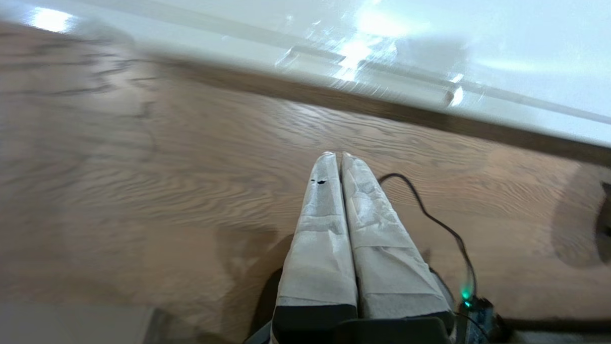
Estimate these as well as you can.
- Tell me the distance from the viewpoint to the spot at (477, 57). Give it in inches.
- about 9.1 in
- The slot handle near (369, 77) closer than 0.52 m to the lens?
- yes
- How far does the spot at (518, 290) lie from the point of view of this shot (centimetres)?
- about 119.1 cm
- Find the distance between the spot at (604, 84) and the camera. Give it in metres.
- about 0.257 m
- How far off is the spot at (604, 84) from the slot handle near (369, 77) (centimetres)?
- about 19.8 cm
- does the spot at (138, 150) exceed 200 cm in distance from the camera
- no
